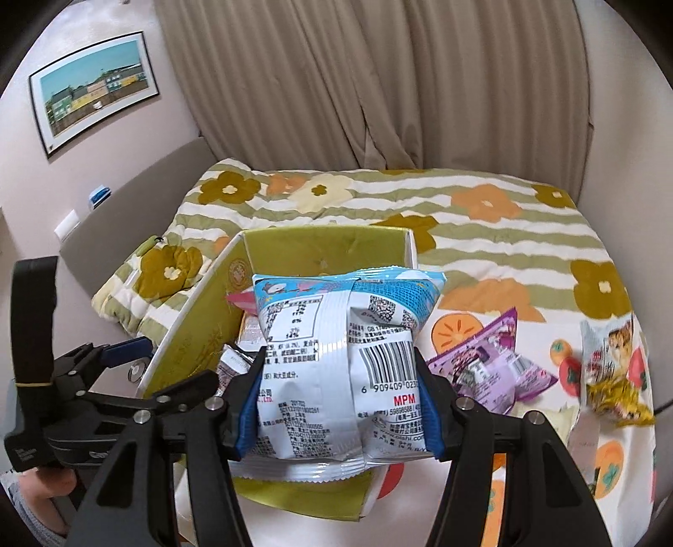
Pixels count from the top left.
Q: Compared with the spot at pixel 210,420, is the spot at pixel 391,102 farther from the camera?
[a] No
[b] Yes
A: [b]
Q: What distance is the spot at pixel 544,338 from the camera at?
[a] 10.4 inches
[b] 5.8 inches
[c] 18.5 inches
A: [a]
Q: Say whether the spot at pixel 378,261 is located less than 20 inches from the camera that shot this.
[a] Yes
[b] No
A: [a]
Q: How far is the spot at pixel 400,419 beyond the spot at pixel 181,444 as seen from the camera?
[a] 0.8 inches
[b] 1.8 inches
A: [a]
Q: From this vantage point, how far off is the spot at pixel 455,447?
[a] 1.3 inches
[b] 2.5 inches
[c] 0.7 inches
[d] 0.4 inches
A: [b]
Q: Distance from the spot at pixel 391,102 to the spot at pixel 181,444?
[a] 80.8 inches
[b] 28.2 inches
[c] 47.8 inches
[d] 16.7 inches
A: [c]
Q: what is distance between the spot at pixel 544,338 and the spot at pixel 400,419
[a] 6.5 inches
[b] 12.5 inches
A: [b]
